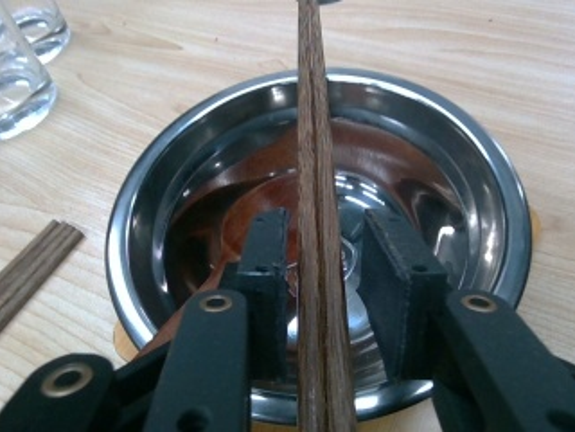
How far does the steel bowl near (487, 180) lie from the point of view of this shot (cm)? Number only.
12.8
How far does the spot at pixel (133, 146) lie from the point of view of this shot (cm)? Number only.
22.7
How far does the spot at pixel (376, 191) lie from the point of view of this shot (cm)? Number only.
16.8
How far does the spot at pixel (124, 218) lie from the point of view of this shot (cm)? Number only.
13.4
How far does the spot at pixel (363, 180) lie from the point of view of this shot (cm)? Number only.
17.0
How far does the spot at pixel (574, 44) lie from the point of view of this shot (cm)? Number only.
23.2
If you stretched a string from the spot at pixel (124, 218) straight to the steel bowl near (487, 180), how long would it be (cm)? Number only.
12.3
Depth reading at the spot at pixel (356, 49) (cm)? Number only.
25.3
